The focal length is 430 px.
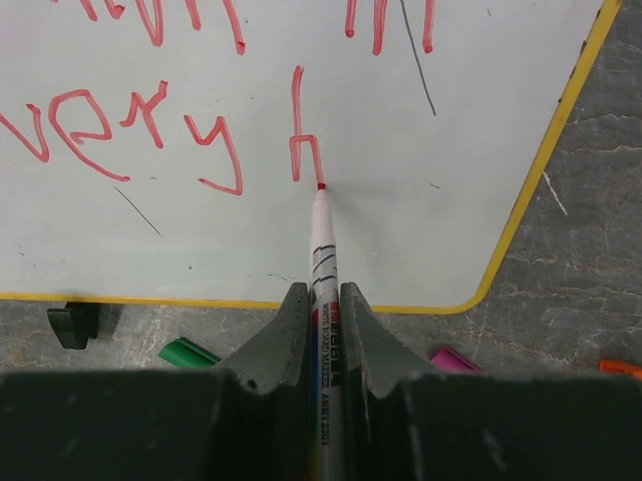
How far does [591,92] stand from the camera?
28.1cm

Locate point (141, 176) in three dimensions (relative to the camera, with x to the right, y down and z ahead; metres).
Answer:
(-0.076, -0.027, 0.185)

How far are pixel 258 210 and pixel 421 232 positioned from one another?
7.4 cm

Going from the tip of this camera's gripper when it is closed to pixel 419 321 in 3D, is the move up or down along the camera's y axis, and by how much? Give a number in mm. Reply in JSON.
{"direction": "down", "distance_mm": 33}

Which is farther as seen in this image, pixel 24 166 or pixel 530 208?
pixel 530 208

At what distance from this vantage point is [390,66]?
0.470 ft

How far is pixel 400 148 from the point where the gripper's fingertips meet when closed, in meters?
0.06

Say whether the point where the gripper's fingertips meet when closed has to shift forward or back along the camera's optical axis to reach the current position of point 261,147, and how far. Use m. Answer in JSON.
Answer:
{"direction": "forward", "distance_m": 0.021}

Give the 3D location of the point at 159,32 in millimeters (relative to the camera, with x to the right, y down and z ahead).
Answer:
(-52, -68, 142)

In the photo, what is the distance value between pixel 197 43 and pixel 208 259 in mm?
108

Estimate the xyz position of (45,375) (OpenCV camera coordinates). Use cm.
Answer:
(-2.1, 1.0, 3.4)

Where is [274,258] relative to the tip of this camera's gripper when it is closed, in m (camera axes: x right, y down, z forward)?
(-0.026, -0.009, 0.067)

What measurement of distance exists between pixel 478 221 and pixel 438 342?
0.11 meters

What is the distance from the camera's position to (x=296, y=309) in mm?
113

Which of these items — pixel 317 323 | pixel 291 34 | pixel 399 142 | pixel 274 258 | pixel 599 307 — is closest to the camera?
pixel 317 323

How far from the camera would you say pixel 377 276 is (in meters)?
0.22

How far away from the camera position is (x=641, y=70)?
281 millimetres

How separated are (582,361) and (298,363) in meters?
0.26

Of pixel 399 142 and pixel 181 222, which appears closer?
pixel 399 142

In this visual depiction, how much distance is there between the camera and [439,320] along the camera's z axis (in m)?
0.27

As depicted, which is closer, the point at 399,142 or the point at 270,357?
the point at 270,357

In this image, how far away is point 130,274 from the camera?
23.2 cm

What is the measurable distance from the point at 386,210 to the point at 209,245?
88 mm

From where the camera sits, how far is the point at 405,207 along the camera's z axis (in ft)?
0.60

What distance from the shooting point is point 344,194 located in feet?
0.60

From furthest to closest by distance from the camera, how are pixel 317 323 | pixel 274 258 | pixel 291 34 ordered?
pixel 274 258
pixel 291 34
pixel 317 323

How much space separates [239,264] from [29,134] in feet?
0.34
